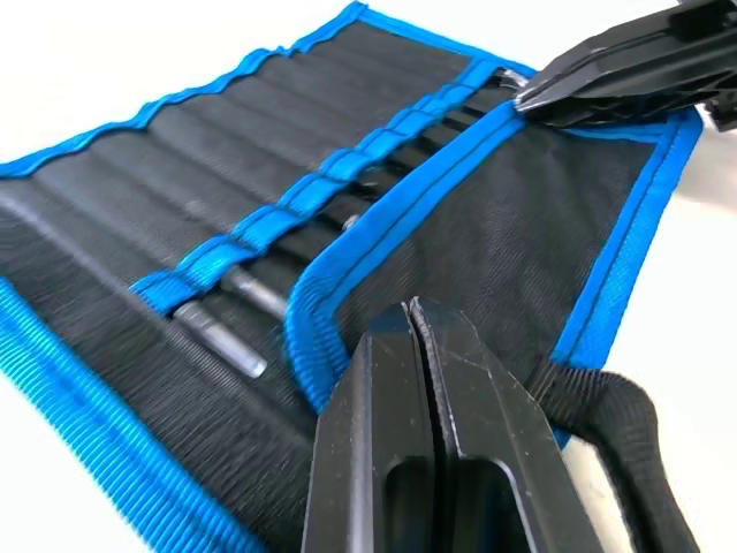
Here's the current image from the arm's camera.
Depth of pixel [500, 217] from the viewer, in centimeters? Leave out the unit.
13.6

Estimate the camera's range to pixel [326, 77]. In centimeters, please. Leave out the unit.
18.9

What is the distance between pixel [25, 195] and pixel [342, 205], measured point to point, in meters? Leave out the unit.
0.089

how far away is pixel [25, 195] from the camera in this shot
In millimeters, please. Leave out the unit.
126

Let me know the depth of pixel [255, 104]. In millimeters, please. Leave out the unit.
172

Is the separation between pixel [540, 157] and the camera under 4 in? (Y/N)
N

